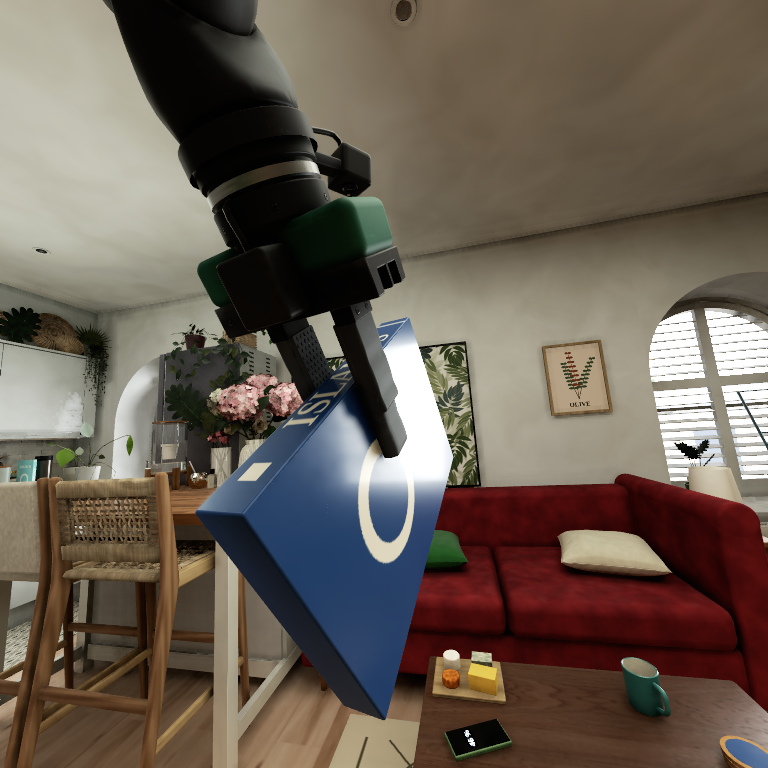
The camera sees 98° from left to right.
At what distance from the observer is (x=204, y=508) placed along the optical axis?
14.0 cm

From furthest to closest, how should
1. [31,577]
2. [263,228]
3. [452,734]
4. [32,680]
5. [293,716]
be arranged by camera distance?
[293,716] > [31,577] > [32,680] > [452,734] > [263,228]

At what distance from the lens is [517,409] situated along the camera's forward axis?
2381 mm

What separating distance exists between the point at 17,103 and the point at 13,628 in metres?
3.214

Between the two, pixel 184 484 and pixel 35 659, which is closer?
pixel 35 659

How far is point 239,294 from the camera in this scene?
0.167m

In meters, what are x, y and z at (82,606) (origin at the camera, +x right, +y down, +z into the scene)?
(-1.691, 1.248, 1.868)

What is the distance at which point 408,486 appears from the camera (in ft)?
0.859

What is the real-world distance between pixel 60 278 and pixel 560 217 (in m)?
3.901

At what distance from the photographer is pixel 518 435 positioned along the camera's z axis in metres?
2.356

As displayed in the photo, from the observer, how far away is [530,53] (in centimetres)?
129.8

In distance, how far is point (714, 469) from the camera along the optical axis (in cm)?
180.7

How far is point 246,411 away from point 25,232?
1953 mm

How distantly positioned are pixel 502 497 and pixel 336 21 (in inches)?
93.45

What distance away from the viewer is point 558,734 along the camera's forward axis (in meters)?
0.805

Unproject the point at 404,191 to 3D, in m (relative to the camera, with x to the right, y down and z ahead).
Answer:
(0.122, -1.150, 1.990)

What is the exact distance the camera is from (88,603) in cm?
187.1

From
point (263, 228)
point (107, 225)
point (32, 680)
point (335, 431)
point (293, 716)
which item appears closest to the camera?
point (263, 228)

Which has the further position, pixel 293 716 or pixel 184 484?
pixel 184 484

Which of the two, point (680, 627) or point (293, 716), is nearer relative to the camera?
point (680, 627)

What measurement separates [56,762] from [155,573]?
96.4 centimetres

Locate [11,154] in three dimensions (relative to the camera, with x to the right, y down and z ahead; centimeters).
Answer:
(-177.0, -109.1, 158.4)

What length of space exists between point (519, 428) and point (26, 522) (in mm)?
2555
